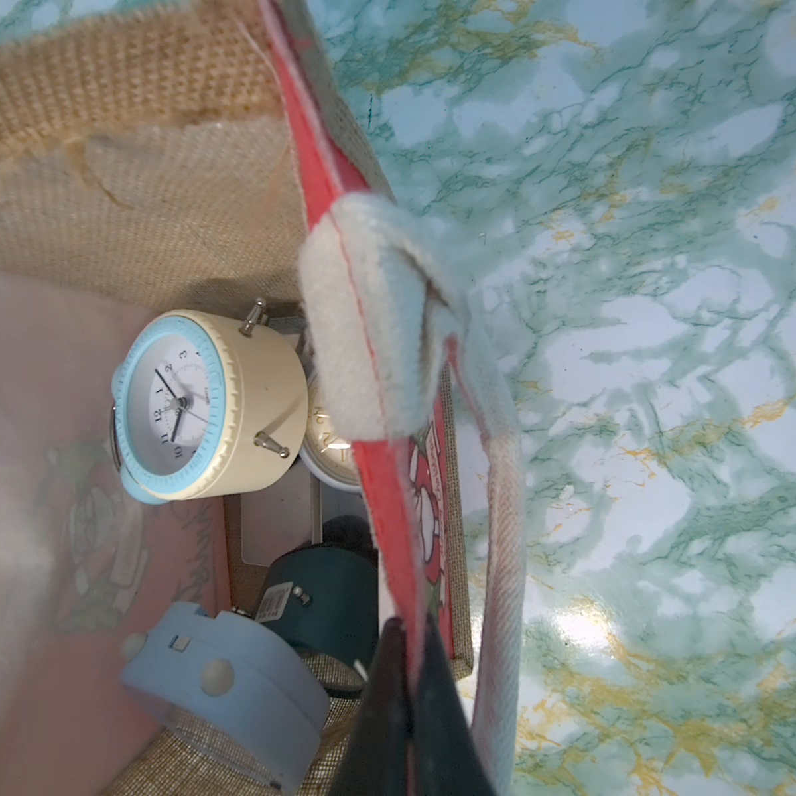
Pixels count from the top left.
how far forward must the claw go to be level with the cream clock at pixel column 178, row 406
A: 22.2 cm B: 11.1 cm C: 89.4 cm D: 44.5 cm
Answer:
B: 11.1 cm
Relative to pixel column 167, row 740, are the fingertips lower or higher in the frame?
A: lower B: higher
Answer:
B: higher
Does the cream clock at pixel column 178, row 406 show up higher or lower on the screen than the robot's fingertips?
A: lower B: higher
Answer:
B: higher
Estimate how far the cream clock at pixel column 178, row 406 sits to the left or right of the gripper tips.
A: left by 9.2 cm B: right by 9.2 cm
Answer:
A: left by 9.2 cm
